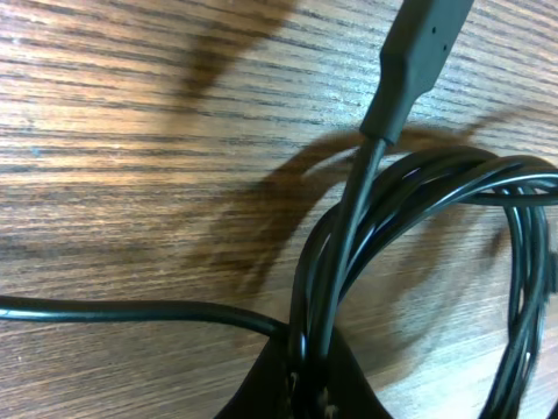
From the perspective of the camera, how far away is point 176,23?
67 millimetres

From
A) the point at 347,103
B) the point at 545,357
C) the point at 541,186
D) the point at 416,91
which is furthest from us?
the point at 545,357

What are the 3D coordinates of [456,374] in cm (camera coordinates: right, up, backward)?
(9.0, -8.4, -18.4)

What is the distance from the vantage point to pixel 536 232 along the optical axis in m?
0.12

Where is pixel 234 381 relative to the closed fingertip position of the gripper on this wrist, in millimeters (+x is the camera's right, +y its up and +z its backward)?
(-20, -17, -19)

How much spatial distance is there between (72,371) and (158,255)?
0.03 m

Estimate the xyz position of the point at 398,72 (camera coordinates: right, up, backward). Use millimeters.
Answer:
(20, 23, -61)

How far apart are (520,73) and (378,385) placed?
0.13 m

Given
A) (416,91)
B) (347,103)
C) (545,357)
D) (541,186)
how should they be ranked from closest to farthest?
1. (416,91)
2. (347,103)
3. (541,186)
4. (545,357)

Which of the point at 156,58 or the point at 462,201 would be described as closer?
the point at 156,58

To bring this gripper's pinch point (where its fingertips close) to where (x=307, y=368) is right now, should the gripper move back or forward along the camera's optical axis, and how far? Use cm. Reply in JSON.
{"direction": "back", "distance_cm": 1.9}

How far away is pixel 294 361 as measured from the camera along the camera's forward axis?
78mm

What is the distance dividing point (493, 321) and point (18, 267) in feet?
0.63

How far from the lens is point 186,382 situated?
0.11 m

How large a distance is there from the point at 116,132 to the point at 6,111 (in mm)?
16

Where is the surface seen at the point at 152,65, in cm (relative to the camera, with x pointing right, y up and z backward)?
(-2.2, 2.5, -6.8)

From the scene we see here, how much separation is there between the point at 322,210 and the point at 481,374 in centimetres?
17.0

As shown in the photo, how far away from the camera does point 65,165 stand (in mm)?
70

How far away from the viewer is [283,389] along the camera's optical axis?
0.207ft

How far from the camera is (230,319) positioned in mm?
95

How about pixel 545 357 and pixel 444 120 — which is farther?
pixel 545 357

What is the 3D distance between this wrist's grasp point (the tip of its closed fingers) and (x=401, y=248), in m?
0.05

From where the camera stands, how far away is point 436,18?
60mm

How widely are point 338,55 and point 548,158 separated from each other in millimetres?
105

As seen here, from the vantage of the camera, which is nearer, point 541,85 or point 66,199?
point 66,199

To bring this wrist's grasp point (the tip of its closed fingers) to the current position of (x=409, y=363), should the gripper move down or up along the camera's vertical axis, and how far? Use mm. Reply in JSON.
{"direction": "down", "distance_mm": 32}

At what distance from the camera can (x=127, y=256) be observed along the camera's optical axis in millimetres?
82
